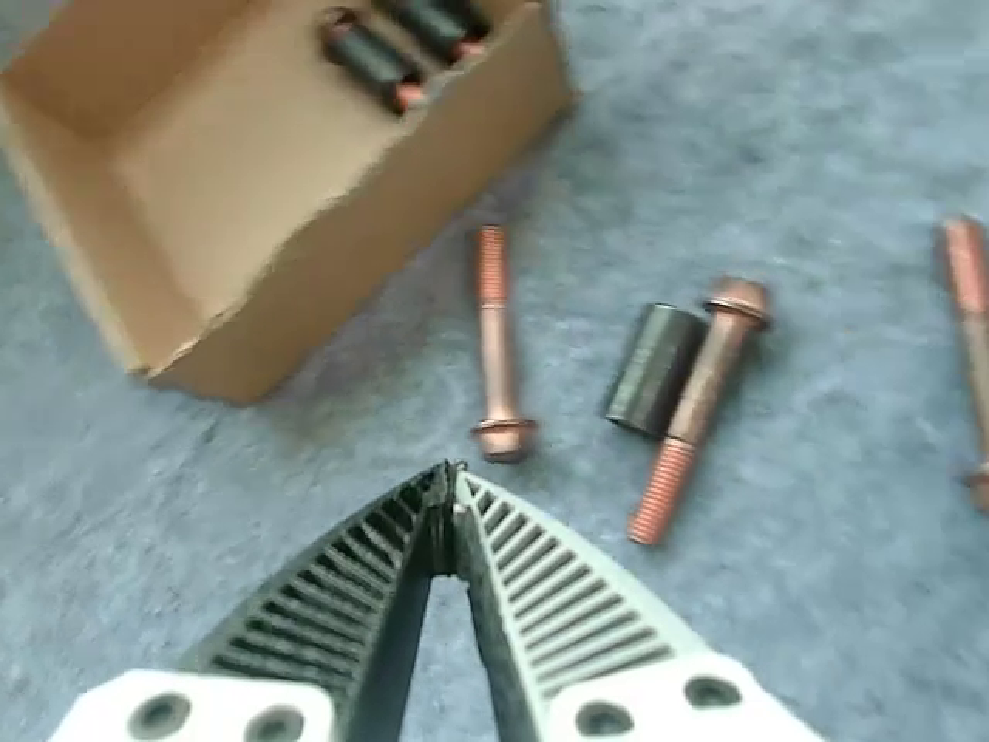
[request] Does the black sleeve surpass 3 cm in width? Reply YES or NO.
[reply] NO.
[request] What's the length of the vector from the loose copper bolt located at (495, 337) to the black sleeve located at (654, 368)? Round it.
[reply] Around 5 cm.
[request] Tell me the actual length of the black sleeve. Round it.
[reply] Around 3 cm.
